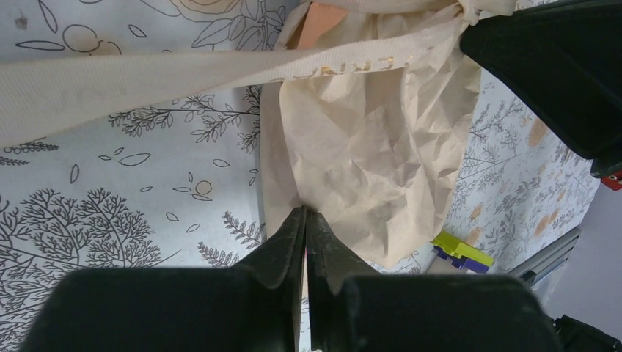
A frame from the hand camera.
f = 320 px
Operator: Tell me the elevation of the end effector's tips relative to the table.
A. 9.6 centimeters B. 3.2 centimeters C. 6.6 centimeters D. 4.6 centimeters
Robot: B
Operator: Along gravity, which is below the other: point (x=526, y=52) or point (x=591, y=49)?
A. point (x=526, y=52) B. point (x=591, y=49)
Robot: A
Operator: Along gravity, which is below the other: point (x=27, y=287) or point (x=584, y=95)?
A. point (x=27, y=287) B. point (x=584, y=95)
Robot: A
